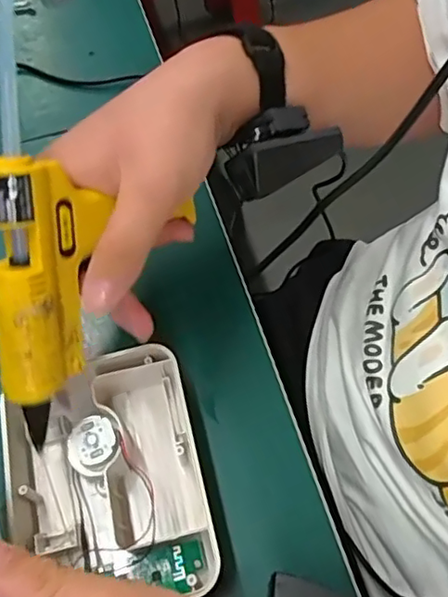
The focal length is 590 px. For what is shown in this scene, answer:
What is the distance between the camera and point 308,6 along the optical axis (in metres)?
1.69

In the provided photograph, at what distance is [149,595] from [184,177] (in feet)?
0.61

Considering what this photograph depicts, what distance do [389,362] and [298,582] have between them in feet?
0.52

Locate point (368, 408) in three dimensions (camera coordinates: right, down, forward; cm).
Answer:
(9.5, 7.1, 40.2)

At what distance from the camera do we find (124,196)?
27.2 centimetres

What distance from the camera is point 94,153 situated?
28.1cm

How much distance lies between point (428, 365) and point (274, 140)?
169 millimetres

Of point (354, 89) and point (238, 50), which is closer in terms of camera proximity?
point (238, 50)

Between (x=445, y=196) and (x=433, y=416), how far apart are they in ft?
0.42

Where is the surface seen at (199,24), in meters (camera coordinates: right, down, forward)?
(-0.070, -0.803, 1.646)

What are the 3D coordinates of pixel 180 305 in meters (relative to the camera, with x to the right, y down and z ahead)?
(-0.030, 0.004, 0.401)

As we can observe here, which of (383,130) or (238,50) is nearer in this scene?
(238,50)

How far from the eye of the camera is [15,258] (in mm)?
272

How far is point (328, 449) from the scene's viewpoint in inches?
17.57

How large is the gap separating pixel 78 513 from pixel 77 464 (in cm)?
2.9

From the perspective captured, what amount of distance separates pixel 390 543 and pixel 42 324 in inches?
10.71

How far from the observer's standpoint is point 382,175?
570 millimetres

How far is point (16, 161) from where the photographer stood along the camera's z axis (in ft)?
0.83

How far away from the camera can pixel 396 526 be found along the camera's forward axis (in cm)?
39.8

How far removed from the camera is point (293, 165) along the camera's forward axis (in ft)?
1.09
